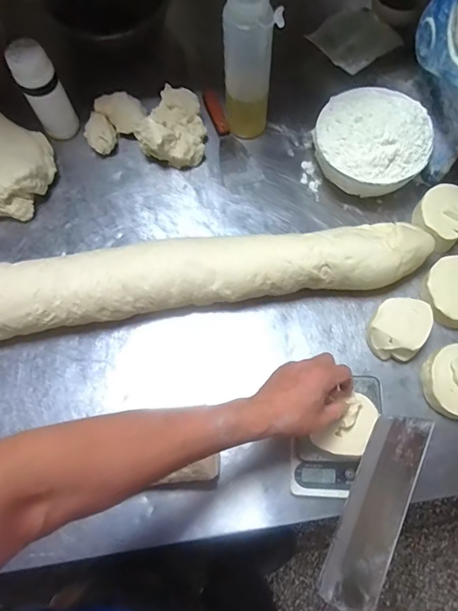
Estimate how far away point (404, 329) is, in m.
0.636
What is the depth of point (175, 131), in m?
0.727
